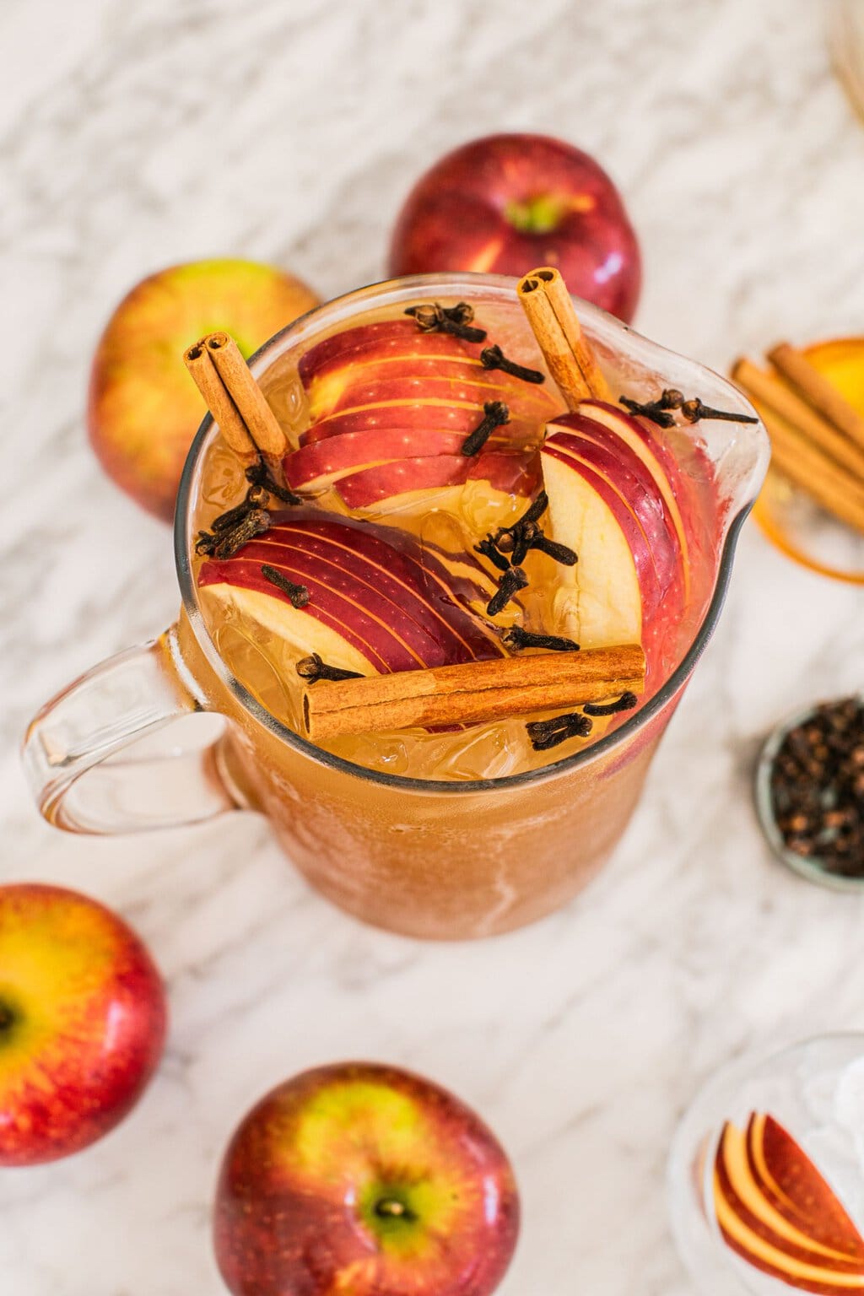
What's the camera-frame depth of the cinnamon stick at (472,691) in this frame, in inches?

Roughly 17.0 inches.

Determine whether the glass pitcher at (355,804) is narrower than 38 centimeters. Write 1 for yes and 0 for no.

1

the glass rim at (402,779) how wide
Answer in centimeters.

Just about 11.6 centimeters.

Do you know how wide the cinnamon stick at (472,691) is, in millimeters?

Close to 13 millimeters.

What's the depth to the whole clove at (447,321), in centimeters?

45.9 centimeters.

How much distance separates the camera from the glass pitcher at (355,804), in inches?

The camera is 17.6 inches from the glass pitcher at (355,804).

